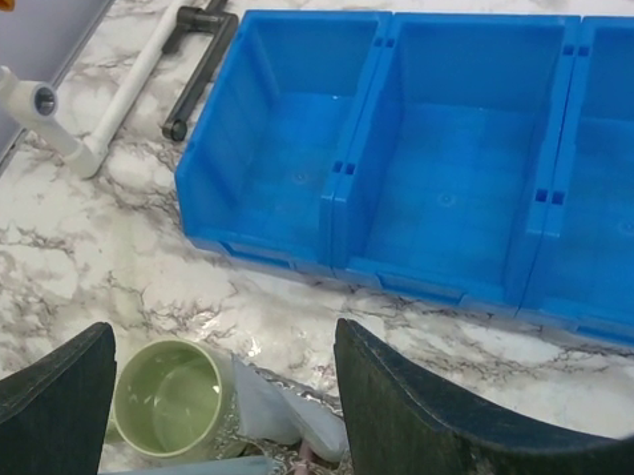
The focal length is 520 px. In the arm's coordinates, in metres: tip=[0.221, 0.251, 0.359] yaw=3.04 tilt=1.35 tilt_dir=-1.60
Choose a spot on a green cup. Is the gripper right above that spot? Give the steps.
Green cup: pixel (174, 394)
Where the gripper would land: (326, 431)
Error right in the image ≈ -0.157 m
Error up in the image ≈ 0.061 m
Image right, in the arm's axes = (cos(yaw), sin(yaw)) = (cos(3.04), sin(3.04)) = (-0.995, 0.101)
Image up, in the arm's axes = (-sin(yaw), cos(yaw)) = (-0.101, -0.995)
Move = error right * image right + error up * image up = -0.157 * (-0.995, 0.101) + 0.061 * (-0.101, -0.995) = (0.150, -0.077) m
Goal = tip + move = (0.221, 0.251) + (0.150, -0.077) = (0.371, 0.174) m
Length of the move = sqrt(0.150^2 + (-0.077)^2) = 0.169 m
Lined up (within 0.02 m)? 0.169 >= 0.02, so no
